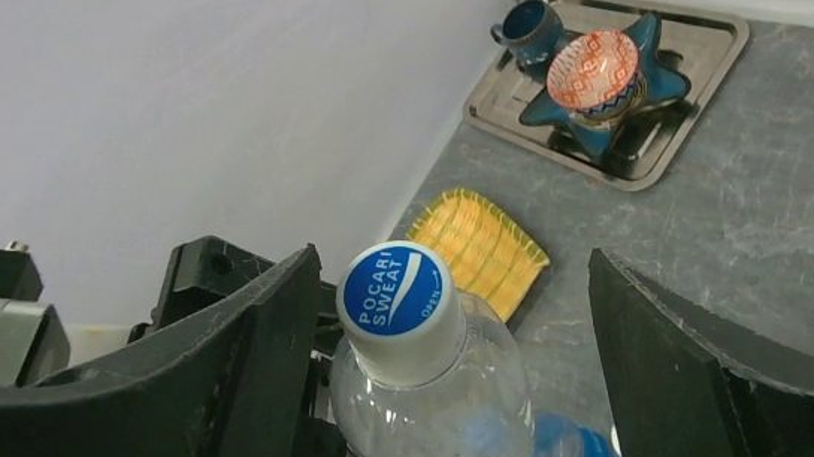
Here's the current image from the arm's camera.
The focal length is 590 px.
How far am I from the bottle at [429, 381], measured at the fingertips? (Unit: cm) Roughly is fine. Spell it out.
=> Four centimetres.
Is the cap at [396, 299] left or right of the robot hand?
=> Left.
